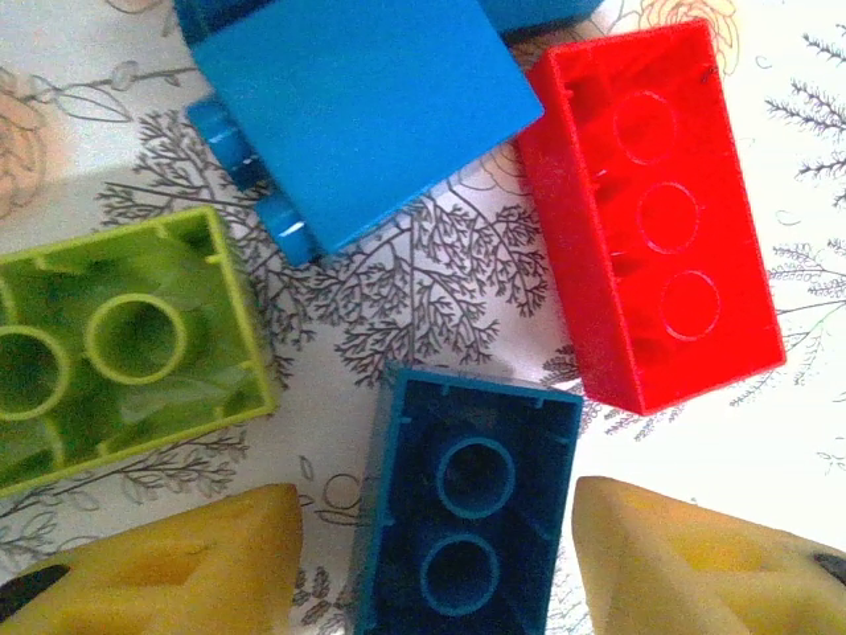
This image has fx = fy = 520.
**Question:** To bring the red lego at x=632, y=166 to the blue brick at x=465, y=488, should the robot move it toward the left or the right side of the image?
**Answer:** Left.

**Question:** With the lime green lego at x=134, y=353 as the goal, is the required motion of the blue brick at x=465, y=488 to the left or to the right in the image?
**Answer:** Left.

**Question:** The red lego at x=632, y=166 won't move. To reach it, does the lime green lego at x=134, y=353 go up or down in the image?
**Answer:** Up.

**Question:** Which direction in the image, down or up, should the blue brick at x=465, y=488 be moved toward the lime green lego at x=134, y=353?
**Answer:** Up.

